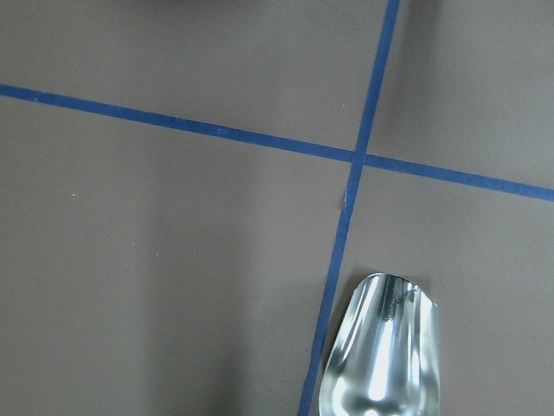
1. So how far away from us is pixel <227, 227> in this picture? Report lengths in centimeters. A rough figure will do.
36 centimetres
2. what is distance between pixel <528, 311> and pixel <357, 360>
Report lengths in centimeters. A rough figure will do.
16 centimetres
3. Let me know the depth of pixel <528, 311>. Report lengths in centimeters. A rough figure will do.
35 centimetres
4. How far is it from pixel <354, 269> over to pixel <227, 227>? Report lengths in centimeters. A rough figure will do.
12 centimetres
